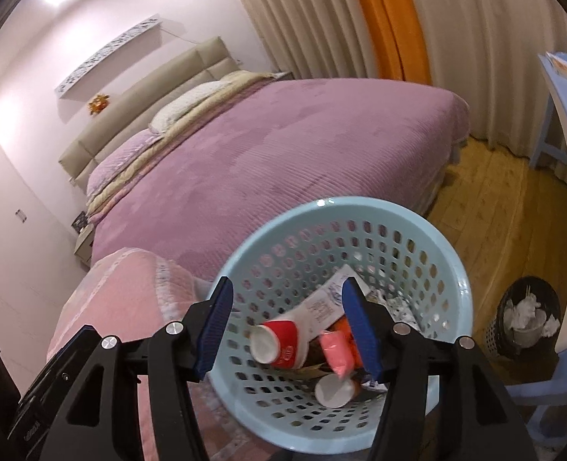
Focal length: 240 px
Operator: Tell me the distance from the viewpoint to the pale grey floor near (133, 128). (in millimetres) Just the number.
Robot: can't see any pale grey floor
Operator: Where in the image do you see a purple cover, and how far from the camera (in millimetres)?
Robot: (290, 150), 724 millimetres
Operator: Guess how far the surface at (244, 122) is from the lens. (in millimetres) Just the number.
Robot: 1101
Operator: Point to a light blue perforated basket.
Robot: (434, 246)
